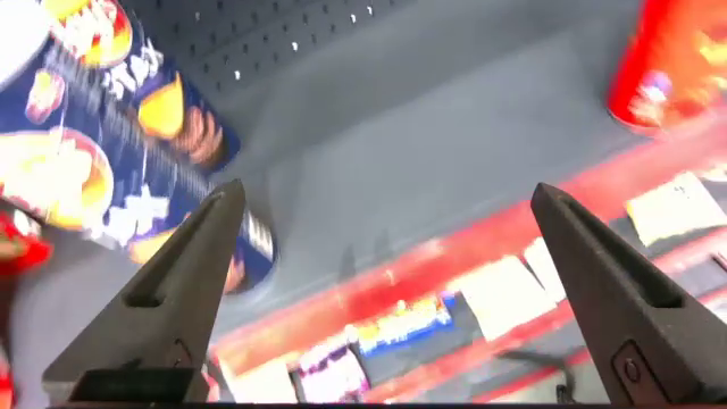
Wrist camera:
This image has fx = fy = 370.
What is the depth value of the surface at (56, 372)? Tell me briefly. 6.3 centimeters from the camera.
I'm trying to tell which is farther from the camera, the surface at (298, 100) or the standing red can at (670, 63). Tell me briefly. My answer is the surface at (298, 100).
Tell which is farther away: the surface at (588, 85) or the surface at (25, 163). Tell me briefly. The surface at (588, 85) sits farther back.
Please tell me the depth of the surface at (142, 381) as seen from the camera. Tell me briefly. Maybe 6.1 centimeters.
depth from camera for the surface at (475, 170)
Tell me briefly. I'd say 28.8 centimeters.
